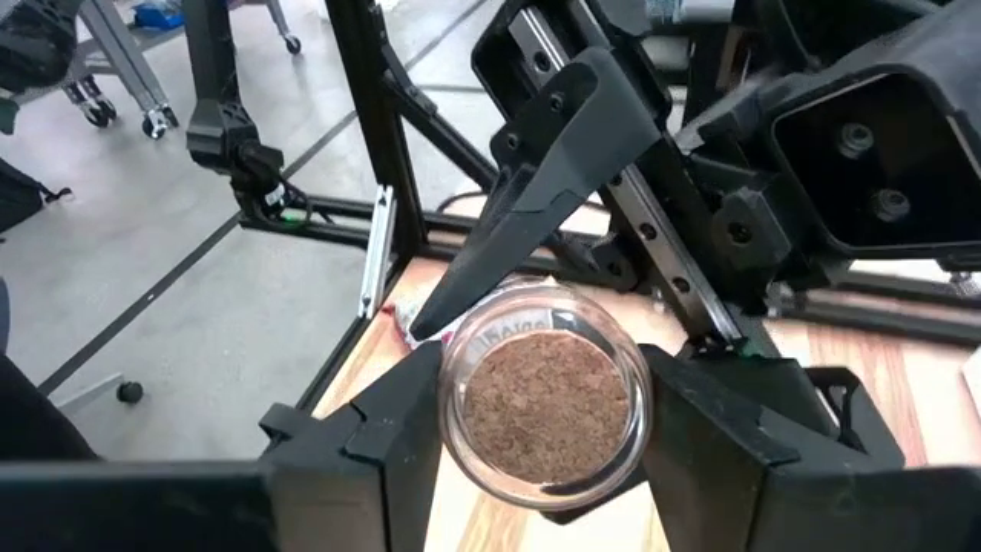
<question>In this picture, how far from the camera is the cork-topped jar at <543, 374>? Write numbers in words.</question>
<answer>eight centimetres</answer>
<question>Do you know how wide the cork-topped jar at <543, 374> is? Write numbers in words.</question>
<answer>four centimetres</answer>
